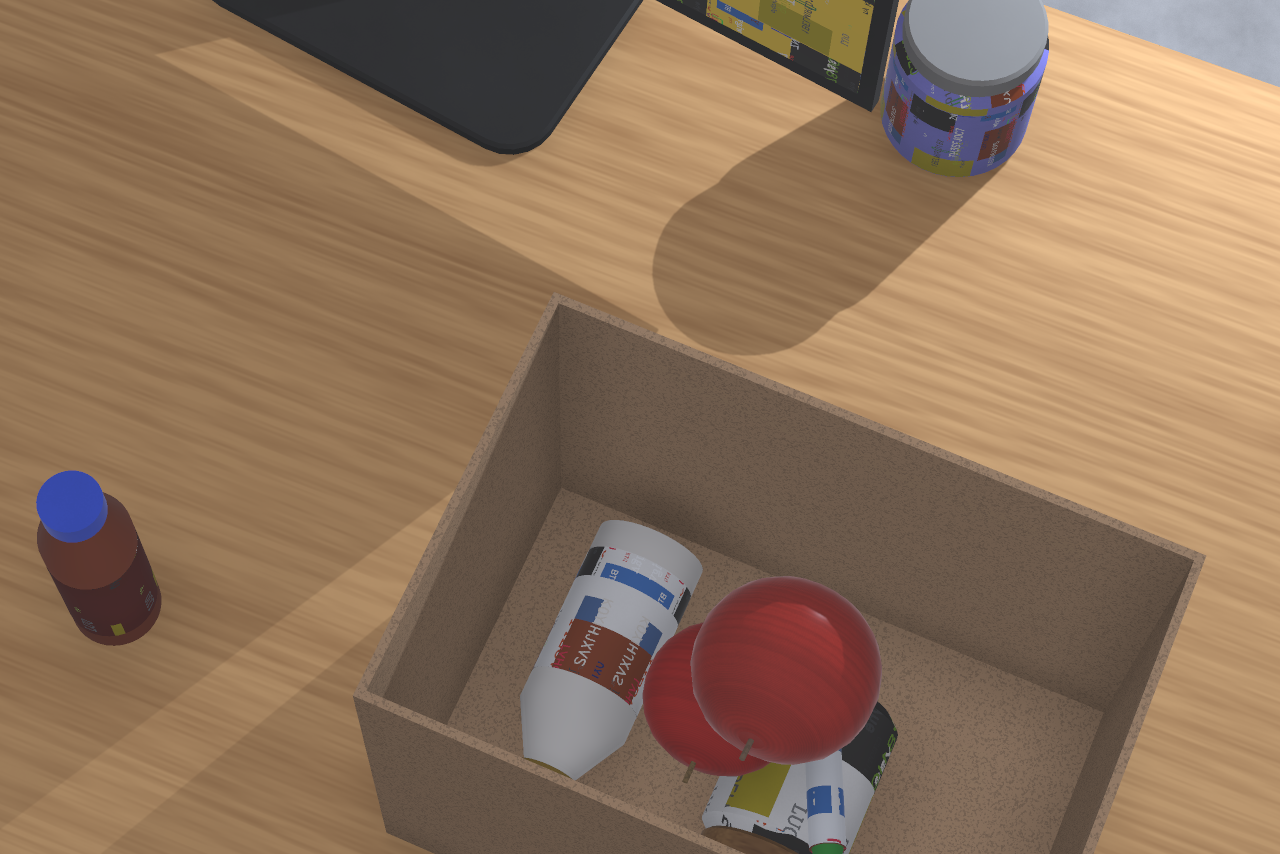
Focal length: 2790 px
### Camera distance of the bottle seen at (96,559) in cm? A rough figure will do.
roughly 128 centimetres

### the jar seen at (963,82) further from lens than the spot at pixel (1153,584)
True or false?
true

### What depth would a depth sensor at the camera report for the spot at pixel (1029,785) in cm? A rough figure will do.
roughly 135 centimetres

### Not the pixel distance, the real one: how far is the spot at pixel (585,697) from the bottle seen at (96,559) in cm? A rough figure will do.
roughly 24 centimetres

### Does the camera see the spot at pixel (640,367) from a shorter distance than the spot at pixel (882,392)? True or false?
true

### Report the depth value at the spot at pixel (585,697). In cm, please. A rough figure will do.
roughly 131 centimetres

### The spot at pixel (240,135) — depth in cm? A rough figure will do.
roughly 149 centimetres

### What depth does the camera see the spot at pixel (513,510) at in cm? A rough figure will do.
roughly 130 centimetres

